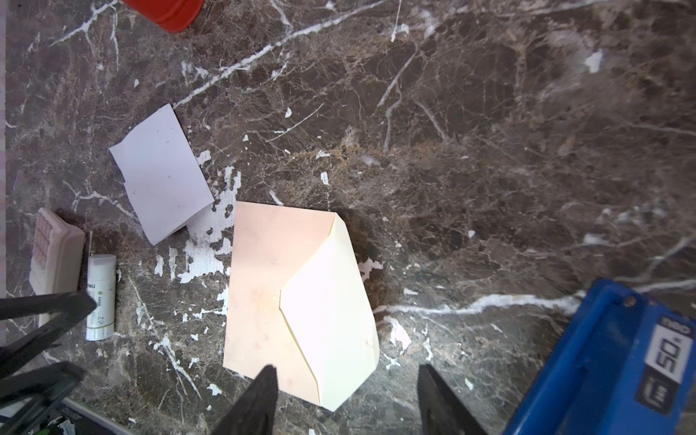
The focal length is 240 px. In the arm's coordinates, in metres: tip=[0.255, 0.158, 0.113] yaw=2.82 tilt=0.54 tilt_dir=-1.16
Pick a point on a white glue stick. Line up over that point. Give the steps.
White glue stick: pixel (100, 263)
Where the gripper would land: (393, 277)
Error right in the picture ≈ -0.357 m
Error up in the picture ≈ -0.014 m (as if seen from straight overhead; perspective puts the point's pixel above the landing spot)
Picture right, in the arm's axes = (cos(yaw), sin(yaw)) = (cos(2.82), sin(2.82)) = (-0.949, 0.316)
Picture up, in the arm's axes = (-sin(yaw), cos(yaw)) = (-0.316, -0.949)
Move = error right × picture right + error up × picture up = -0.357 × (-0.949, 0.316) + (-0.014) × (-0.316, -0.949) = (0.343, -0.100) m
Goal = tip + move = (0.255, 0.158) + (0.343, -0.100) = (0.598, 0.058) m
Distance to move = √(0.343² + (-0.100)²) = 0.357 m
Already lined up (within 0.02 m)? 0.357 ≥ 0.02, so no
